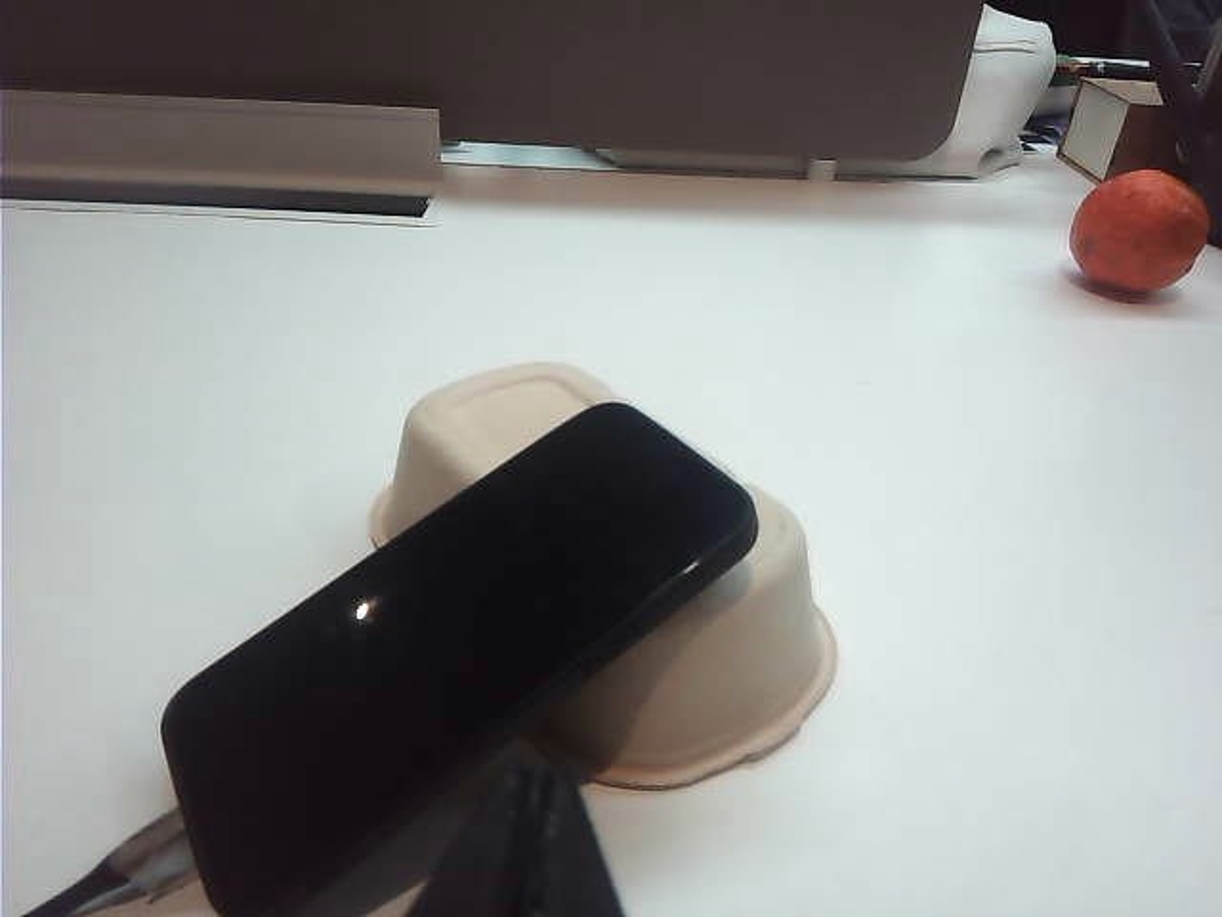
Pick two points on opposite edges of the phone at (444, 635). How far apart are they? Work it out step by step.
Actual span: about 15.9 cm
Edge pixels: (189, 839), (684, 445)
Span in the image = sqrt((684 - 189)^2 + (839 - 445)^2) = 633 px
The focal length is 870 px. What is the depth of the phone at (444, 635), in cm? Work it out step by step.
Distance = focal length * actual span / span in the image = 870 * 15.9 / 633 = 21.9 cm
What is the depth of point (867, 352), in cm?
48.1
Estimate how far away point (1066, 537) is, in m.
0.351
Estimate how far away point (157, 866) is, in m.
0.210
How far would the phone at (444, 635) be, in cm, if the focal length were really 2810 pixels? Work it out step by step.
Distance = focal length * actual span / span in the image = 2810 * 15.9 / 633 = 70.6 cm
